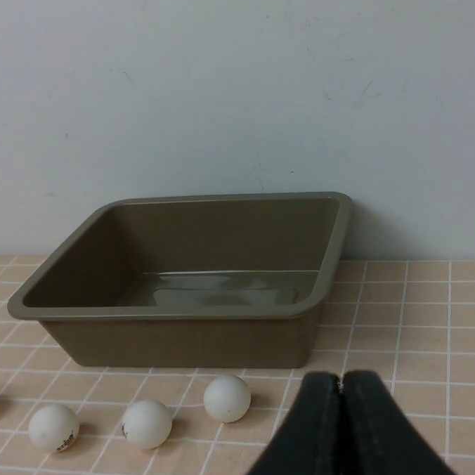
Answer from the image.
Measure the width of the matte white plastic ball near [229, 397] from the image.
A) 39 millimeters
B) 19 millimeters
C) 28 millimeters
A

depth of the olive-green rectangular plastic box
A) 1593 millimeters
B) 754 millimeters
B

